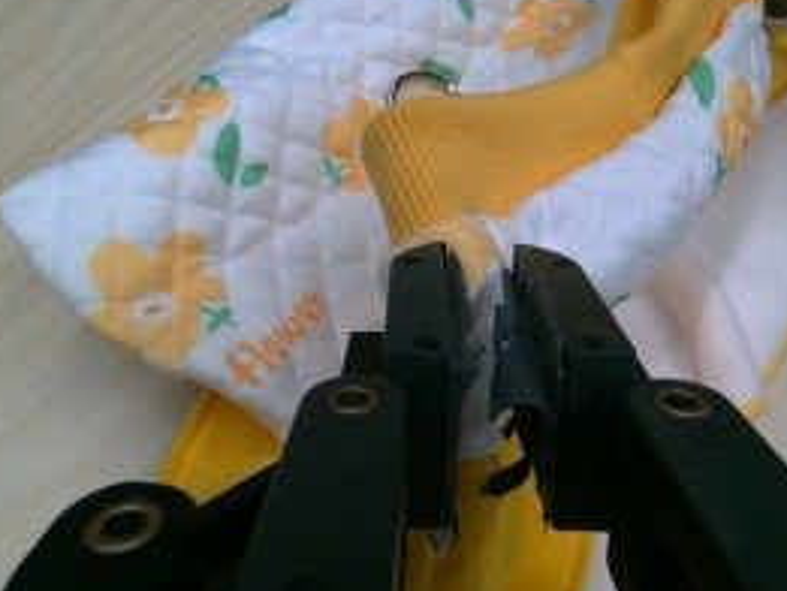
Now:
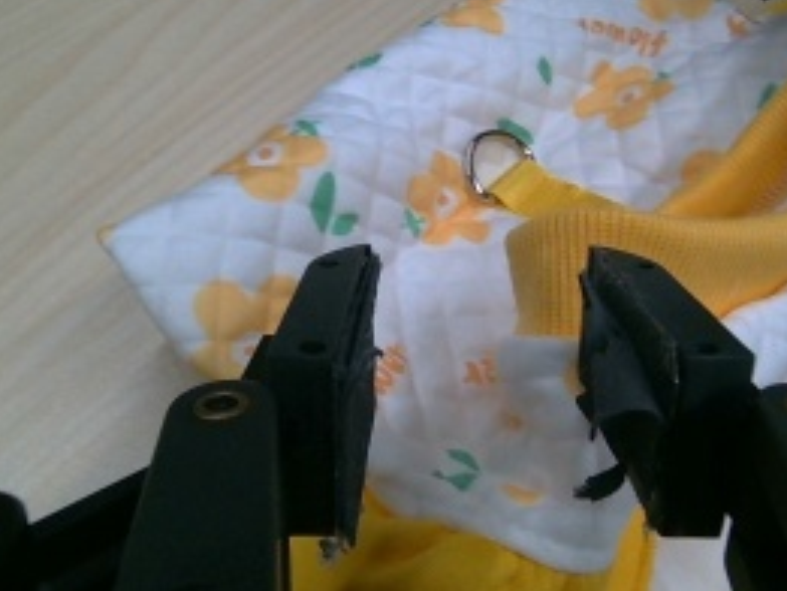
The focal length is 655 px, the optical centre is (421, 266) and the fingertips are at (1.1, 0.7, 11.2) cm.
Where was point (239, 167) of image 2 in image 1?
[138, 124]
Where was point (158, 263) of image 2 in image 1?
[49, 226]
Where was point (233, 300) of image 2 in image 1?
[131, 259]
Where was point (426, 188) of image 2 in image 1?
[345, 134]
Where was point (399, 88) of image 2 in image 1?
[311, 36]
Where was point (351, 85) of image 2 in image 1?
[259, 37]
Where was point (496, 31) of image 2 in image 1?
out of view
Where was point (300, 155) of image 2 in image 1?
[199, 107]
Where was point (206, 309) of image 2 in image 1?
[102, 270]
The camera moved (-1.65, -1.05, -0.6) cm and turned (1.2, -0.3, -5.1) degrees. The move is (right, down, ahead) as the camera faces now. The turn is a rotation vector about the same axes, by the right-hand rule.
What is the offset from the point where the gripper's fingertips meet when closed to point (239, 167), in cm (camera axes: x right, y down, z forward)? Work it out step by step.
In image 1: (138, 124)
Lens distortion: small
Corrected for the turn = (138, 124) rotated by (-1.2, 0.3, 5.1) degrees = (156, 114)
Shift in x = 156 - 239 = -83 px
Pixels from centre = 156 - 421 = -265 px
Depth = (focal length * move right - pixels from centre * move ahead) / shift = (655 * (-1.65) - (-265) * (-0.6)) / (-83) = (-1080.75 - 159) / (-83) = -1239.75 / (-83) = 14.9 cm
Right of the camera = (x - centre x) * depth / focal length = (239 - 421) * 14.9 / 655 = -4.1 cm
Down from the camera = (y - centre y) * depth / focal length = (167 - 266) * 14.9 / 655 = -2.3 cm
From the fingertips = (right, down, depth) - fingertips = (-4.1, -2.3, 14.9) - (1.1, 0.7, 11.2) = (-5.2, -3.0, 3.7) cm
Would closing now pinch that exact spot? no
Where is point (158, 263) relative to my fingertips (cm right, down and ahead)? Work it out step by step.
In image 1: (49, 226)
Lens distortion: small
Corrected for the turn = (49, 226) rotated by (-1.2, 0.3, 5.1) degrees = (58, 207)
Shift in x = 58 - 158 = -100 px
Pixels from centre = 58 - 421 = -363 px
Depth = (focal length * move right - pixels from centre * move ahead) / shift = (655 * (-1.65) - (-363) * (-0.6)) / (-100) = (-1080.75 - 217.8) / (-100) = -1298.55 / (-100) = 13.0 cm
Right of the camera = (x - centre x) * depth / focal length = (158 - 421) * 13.0 / 655 = -5.2 cm
Down from the camera = (y - centre y) * depth / focal length = (263 - 266) * 13.0 / 655 = -0.1 cm
From the fingertips = (right, down, depth) - fingertips = (-5.2, -0.1, 13.0) - (1.1, 0.7, 11.2) = (-6.3, -0.8, 1.8) cm
Would closing now pinch that exact spot? no
